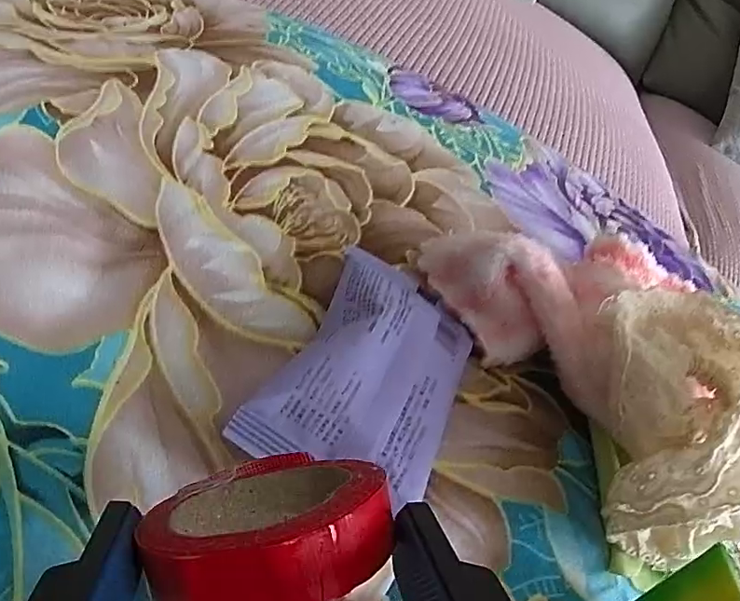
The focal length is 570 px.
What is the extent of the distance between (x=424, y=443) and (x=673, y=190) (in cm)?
49.0

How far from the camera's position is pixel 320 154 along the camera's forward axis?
0.277m

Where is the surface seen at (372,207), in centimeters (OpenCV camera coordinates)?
(0.2, -4.3, 26.7)

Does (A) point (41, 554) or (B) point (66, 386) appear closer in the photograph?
(A) point (41, 554)

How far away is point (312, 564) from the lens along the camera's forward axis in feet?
0.304

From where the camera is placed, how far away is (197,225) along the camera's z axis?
0.704ft

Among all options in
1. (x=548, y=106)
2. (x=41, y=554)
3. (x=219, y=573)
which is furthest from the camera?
(x=548, y=106)

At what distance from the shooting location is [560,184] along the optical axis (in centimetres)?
35.8

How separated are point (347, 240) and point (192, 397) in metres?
0.099

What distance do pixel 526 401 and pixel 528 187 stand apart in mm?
162

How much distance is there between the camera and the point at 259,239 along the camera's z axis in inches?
8.84

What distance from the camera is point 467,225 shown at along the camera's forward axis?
289 mm

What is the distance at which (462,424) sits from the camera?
0.205 metres

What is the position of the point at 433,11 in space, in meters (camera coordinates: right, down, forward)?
(0.072, -0.280, 0.506)

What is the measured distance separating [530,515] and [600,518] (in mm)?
36

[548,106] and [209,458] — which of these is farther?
[548,106]

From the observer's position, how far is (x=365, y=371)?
17.7 centimetres

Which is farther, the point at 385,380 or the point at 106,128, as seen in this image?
the point at 106,128

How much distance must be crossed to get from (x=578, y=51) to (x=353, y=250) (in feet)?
1.914

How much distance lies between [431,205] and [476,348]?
0.092m

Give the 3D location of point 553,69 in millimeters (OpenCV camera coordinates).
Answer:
(192, -234, 529)

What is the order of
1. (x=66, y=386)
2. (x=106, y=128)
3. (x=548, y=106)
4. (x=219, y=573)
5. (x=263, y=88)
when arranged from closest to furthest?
1. (x=219, y=573)
2. (x=66, y=386)
3. (x=106, y=128)
4. (x=263, y=88)
5. (x=548, y=106)

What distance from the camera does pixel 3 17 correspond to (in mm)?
269
